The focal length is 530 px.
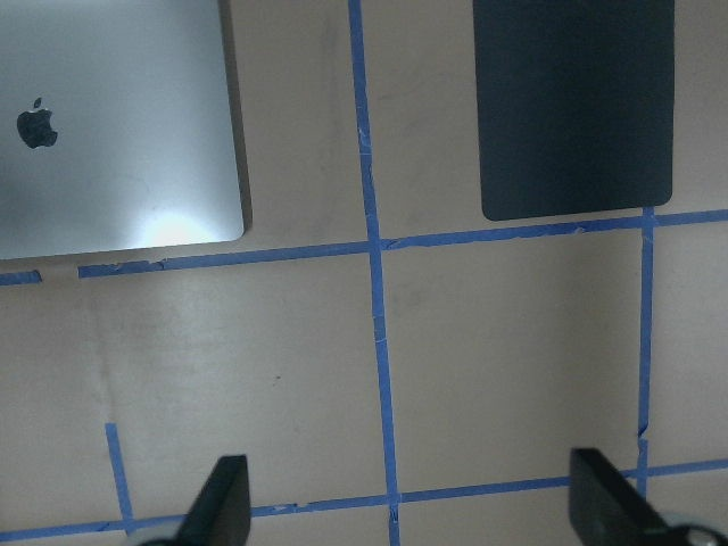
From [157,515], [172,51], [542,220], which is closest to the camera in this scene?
[172,51]

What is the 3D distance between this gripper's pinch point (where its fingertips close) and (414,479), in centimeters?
35.6

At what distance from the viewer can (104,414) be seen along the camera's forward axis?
465mm

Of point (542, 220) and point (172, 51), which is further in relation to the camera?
point (542, 220)

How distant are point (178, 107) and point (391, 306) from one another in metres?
0.235

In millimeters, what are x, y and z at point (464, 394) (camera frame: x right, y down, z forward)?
(88, 109, 474)

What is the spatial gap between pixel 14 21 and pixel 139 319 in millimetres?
247

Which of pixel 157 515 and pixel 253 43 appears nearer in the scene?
pixel 253 43

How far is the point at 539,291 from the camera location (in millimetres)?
459

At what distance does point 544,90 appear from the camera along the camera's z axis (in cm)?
42.3

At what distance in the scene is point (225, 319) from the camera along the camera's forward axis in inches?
17.81

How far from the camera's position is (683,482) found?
0.501 metres

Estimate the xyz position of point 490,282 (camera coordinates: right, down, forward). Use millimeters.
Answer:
(107, 8, 455)

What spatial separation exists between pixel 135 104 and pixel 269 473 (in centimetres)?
33.5

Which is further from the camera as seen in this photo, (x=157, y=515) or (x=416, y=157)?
(x=157, y=515)

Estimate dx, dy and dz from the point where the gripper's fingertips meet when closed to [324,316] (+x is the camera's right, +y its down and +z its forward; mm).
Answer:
(-48, -20, 295)

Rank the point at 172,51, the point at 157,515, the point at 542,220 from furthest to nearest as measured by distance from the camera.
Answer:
the point at 157,515
the point at 542,220
the point at 172,51

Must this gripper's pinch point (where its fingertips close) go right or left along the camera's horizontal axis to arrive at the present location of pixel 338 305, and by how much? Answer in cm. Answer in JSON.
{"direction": "left", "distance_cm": 3.6}

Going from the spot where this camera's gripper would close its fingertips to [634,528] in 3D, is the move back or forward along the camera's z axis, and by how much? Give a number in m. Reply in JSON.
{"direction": "back", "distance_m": 0.050}

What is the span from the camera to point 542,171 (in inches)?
17.19

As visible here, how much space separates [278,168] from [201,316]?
14.1cm

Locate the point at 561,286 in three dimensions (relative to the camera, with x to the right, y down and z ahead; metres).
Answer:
(0.169, 0.011, 0.458)

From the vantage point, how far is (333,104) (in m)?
0.422

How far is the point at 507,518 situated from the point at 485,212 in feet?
0.956

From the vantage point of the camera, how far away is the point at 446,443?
483mm

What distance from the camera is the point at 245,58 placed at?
41.2 cm

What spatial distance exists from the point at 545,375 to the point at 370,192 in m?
0.226
